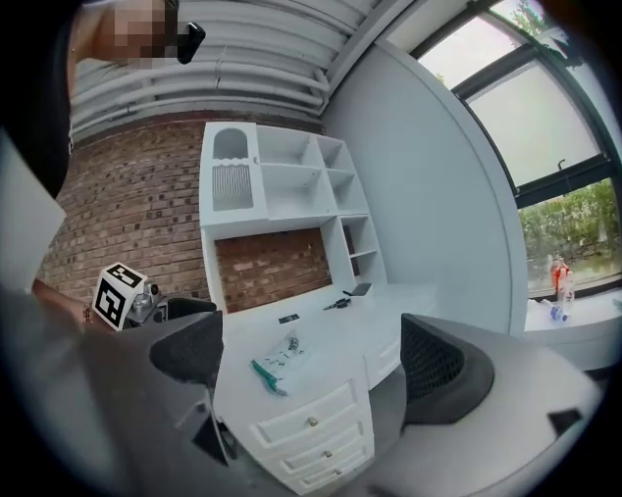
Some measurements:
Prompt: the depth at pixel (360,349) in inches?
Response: 14.3 in

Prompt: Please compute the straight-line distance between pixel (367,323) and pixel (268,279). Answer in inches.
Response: 25.5 in

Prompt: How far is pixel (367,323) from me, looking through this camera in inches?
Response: 20.1 in

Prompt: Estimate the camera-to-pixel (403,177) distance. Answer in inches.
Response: 31.7 in

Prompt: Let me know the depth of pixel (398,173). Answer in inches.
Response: 32.5 in

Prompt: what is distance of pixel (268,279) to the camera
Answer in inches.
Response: 36.6 in

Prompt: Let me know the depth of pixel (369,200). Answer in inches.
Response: 40.5 in

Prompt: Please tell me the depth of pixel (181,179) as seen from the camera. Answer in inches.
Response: 30.0 in

